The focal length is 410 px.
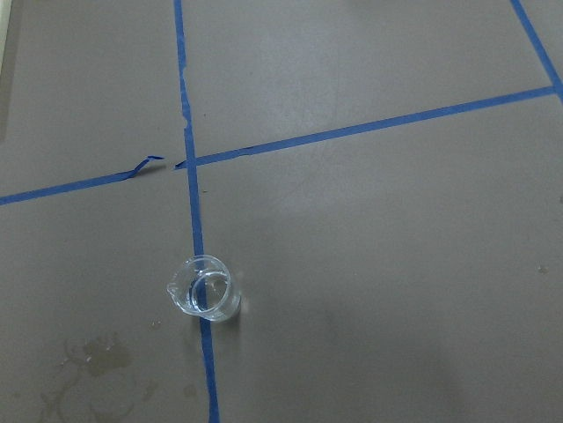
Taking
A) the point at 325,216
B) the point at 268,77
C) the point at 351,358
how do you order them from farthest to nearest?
the point at 268,77, the point at 325,216, the point at 351,358

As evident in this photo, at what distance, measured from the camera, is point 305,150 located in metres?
0.434

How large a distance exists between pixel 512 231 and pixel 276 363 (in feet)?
0.824

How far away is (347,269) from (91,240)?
10.36 inches

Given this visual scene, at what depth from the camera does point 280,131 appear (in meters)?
0.445

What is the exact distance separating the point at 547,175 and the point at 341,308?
242 millimetres

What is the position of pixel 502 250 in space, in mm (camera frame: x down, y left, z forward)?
(38, -204, 377)

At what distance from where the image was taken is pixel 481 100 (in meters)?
0.435

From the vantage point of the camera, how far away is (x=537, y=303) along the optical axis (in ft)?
1.175

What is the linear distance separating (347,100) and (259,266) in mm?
208

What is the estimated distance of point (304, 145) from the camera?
0.435 m

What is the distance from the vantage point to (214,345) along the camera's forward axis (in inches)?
14.60

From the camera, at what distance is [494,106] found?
43.1 centimetres

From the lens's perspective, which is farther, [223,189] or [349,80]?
[349,80]

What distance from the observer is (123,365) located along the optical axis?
37.2 cm

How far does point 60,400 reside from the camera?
366mm

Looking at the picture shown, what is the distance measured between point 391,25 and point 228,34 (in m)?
0.197

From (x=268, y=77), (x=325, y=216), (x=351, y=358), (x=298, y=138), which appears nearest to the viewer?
(x=351, y=358)

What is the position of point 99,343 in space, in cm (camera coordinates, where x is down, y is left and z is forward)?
(12.5, 17.1, 38.1)

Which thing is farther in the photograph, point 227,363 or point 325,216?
point 325,216

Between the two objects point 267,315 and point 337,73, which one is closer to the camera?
point 267,315

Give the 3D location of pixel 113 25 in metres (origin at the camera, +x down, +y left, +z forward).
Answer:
(-0.239, 0.219, 0.525)

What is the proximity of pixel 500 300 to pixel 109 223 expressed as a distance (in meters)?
0.386
